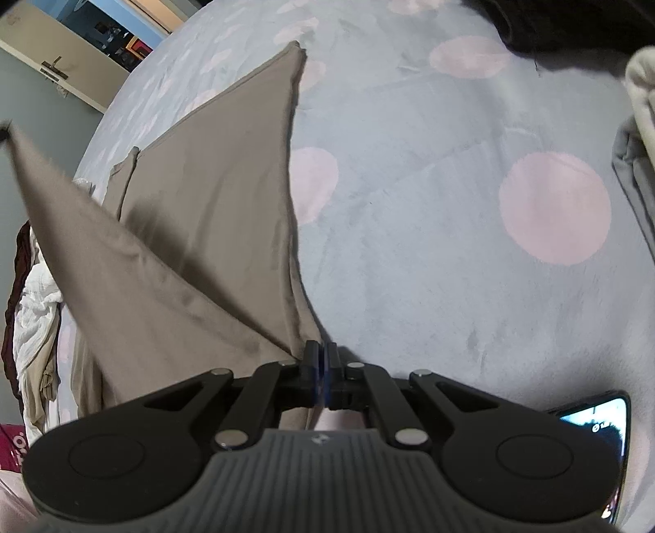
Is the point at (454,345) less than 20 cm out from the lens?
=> Yes.
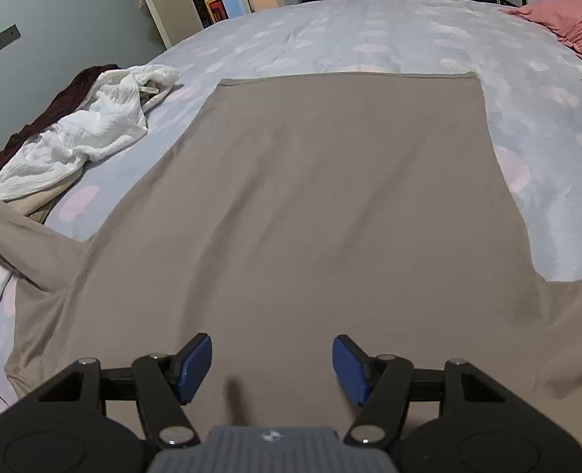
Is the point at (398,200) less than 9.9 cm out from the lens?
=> No.
